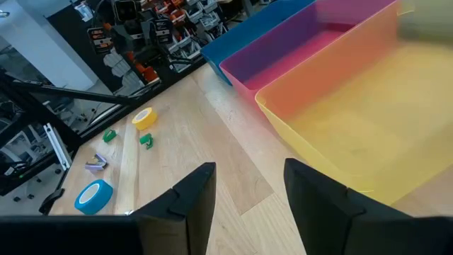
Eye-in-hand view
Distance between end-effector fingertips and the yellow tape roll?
373 millimeters from the fingertips.
